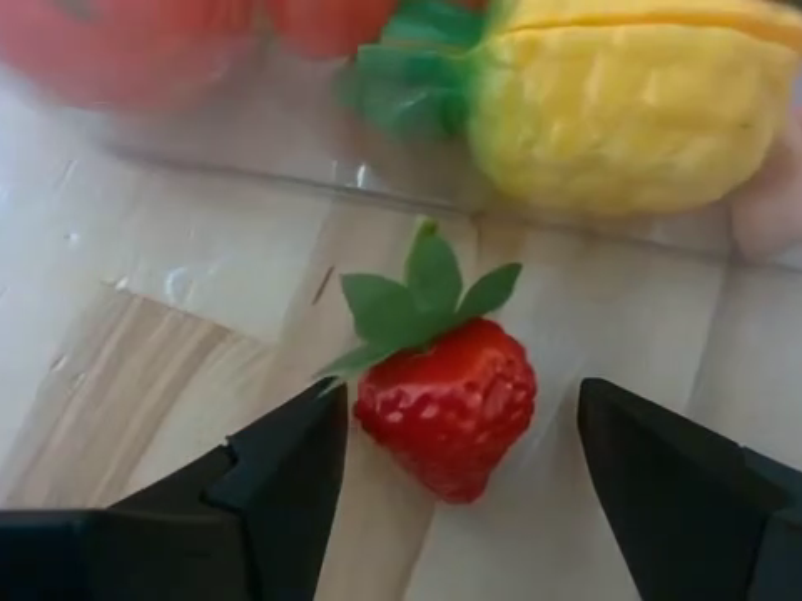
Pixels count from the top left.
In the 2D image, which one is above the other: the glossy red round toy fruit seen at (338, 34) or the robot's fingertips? the glossy red round toy fruit seen at (338, 34)
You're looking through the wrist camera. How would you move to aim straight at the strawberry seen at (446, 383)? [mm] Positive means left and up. 5, 13
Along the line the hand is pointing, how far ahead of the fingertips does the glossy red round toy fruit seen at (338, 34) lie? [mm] 10
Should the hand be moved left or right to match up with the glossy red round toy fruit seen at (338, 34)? left
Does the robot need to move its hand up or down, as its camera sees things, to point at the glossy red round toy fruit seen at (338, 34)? up
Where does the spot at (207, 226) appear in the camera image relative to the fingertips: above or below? above
